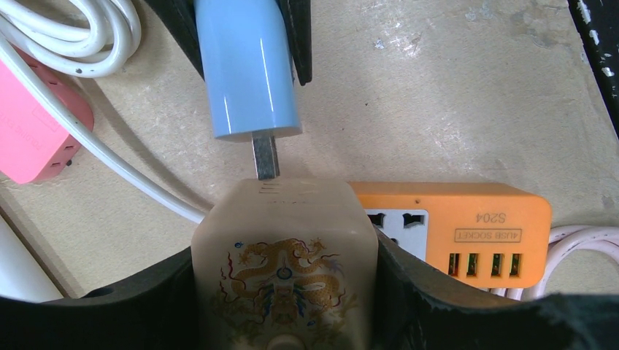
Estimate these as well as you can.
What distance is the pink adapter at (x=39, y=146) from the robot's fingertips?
14.1cm.

